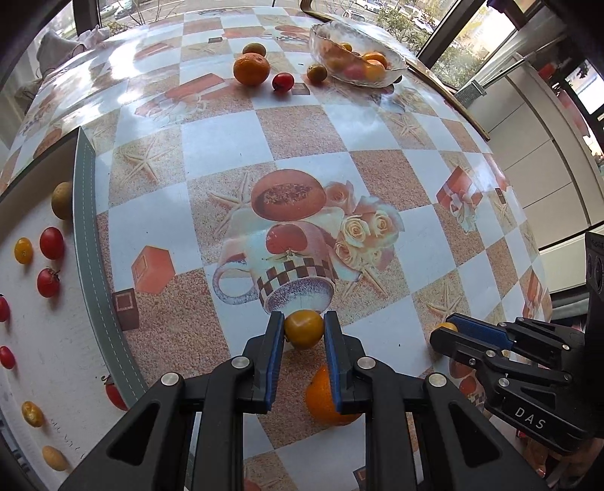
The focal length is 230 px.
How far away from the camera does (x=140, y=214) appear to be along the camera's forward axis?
0.128 metres

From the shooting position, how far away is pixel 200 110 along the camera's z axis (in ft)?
0.525

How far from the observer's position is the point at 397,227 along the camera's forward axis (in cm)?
17.3

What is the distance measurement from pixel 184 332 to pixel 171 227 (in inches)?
2.60

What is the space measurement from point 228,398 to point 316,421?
0.309ft

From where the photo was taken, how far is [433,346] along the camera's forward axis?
13.9 centimetres

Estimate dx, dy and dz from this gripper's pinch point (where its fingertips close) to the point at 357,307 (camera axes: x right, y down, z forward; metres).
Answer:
(0.035, -0.002, 0.018)

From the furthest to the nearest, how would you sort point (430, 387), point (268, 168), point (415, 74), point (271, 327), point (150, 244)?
1. point (415, 74)
2. point (268, 168)
3. point (150, 244)
4. point (271, 327)
5. point (430, 387)

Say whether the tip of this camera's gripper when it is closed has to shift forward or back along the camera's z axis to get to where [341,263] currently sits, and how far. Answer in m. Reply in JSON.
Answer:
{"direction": "forward", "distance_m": 0.023}

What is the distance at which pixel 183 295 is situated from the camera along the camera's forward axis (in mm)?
124

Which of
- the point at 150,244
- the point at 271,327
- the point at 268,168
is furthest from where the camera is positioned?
the point at 268,168

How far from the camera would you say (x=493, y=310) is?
0.183 metres

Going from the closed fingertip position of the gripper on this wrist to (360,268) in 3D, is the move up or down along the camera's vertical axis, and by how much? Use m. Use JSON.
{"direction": "up", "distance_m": 0.028}

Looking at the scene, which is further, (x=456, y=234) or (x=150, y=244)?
(x=456, y=234)

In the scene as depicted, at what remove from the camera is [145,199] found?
13.1 cm

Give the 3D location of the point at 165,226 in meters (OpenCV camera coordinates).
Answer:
(-0.090, -0.021, 0.131)

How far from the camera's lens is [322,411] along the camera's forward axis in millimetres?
98

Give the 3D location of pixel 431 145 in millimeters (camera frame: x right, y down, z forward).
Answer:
(149, -132, 221)

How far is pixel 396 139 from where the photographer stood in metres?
0.205

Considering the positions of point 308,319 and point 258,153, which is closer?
point 308,319

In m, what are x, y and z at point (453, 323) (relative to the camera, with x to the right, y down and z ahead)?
(0.116, 0.051, 0.149)

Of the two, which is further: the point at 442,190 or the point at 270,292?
the point at 442,190

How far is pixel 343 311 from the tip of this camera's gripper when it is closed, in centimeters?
3.0

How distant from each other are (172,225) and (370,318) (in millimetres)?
144

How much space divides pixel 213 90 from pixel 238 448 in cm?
25.6

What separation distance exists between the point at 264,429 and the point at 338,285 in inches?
4.15

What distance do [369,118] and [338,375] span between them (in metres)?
0.233
